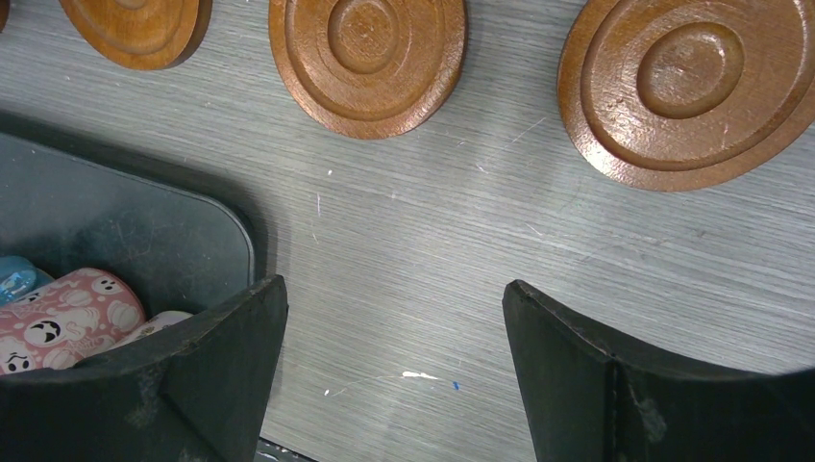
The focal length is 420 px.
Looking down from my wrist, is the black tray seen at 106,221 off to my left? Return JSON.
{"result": true}

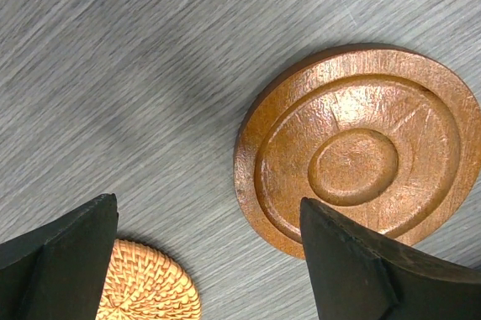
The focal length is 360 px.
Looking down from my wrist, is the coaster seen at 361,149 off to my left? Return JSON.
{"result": false}

